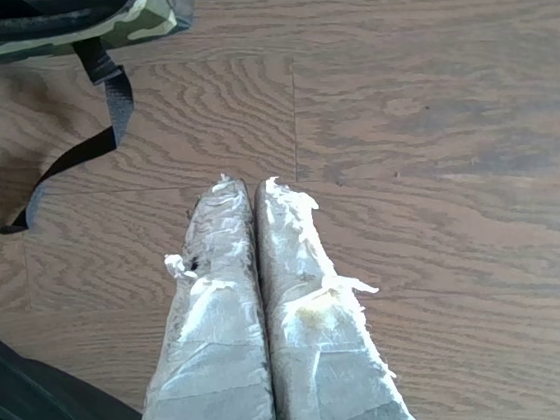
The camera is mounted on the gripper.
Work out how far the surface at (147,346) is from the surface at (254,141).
Approximately 250 millimetres.

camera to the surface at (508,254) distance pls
It's about 586 millimetres away.

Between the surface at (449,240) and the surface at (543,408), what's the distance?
214 millimetres or so.

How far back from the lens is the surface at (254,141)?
Roughly 557 millimetres.

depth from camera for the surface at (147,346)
The camera is 565 millimetres from the surface at (147,346).

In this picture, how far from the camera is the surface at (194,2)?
542 millimetres or so.

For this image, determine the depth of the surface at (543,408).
I'd estimate 608 millimetres.

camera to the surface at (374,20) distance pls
Somewhere near 556 millimetres.

